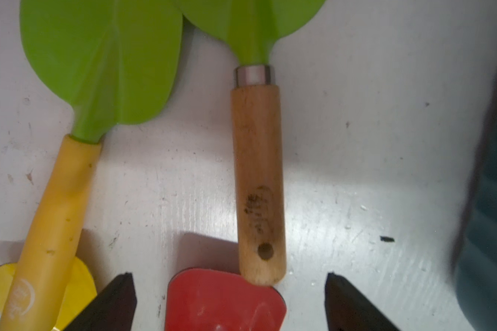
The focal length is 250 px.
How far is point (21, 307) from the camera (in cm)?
12.1
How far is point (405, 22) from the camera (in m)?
0.11
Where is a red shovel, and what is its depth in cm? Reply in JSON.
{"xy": [217, 323], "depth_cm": 14.5}
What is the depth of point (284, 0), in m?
0.11
